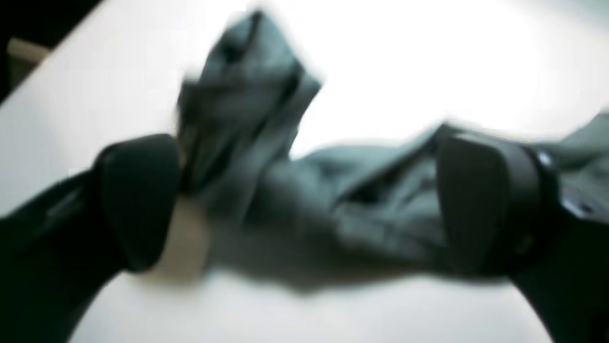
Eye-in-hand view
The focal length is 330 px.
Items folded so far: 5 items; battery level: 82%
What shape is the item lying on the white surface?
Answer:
Irregular and crumpled
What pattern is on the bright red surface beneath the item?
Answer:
The surface is white and plain
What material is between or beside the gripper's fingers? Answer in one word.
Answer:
Fabric
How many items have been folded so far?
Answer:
5 items
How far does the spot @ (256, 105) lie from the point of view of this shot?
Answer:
20.4 cm
